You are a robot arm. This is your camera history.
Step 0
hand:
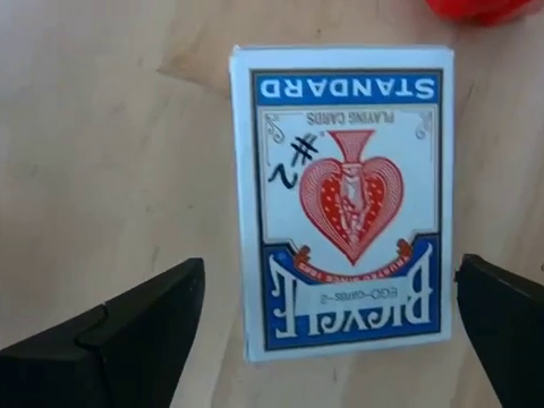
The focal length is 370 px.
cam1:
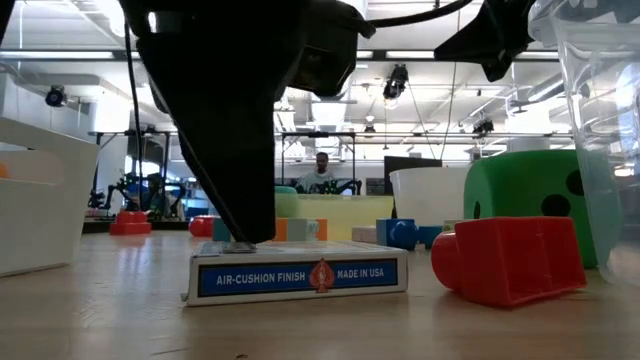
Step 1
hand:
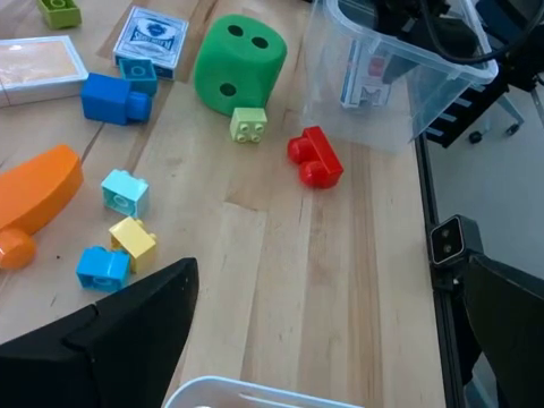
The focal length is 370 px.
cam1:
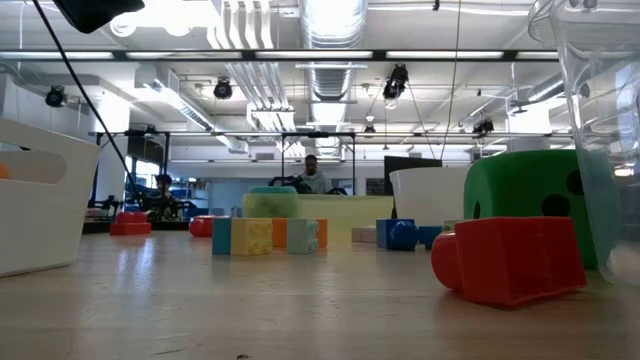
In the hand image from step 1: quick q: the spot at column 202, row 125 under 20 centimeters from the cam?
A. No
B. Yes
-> A
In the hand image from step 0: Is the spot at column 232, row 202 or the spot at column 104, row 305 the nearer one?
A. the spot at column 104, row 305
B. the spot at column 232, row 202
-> A
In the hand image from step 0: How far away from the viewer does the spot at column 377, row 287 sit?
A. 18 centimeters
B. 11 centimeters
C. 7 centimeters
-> B
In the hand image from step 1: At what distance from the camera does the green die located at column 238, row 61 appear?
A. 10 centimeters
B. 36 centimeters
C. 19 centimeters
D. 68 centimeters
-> B
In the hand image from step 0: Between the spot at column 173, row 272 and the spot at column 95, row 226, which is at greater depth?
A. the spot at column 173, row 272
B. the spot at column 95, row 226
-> B
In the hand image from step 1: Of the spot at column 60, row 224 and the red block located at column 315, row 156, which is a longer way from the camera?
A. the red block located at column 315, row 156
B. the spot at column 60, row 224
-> A
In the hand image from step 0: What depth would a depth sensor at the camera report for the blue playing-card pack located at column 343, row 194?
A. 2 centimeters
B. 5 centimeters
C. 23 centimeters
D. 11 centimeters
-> D
